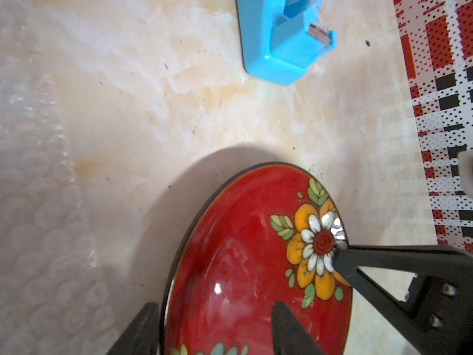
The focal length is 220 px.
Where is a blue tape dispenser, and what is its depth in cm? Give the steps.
Location: (284, 42)
Opposite edges: (241, 39), (336, 39)
Size in pixels = 336 - 241 = 95 px
Physical size ≈ 6.0 cm
Distance = focal length · physical size / size in pixels = 220 · 6.0 / 95 = 13.9 cm
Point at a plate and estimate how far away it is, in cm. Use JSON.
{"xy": [266, 231], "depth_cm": 14.6}
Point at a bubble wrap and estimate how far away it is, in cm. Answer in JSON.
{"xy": [6, 319], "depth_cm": 8.0}
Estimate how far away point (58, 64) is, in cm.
9.3
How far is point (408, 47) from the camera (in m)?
0.357
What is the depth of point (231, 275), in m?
0.130
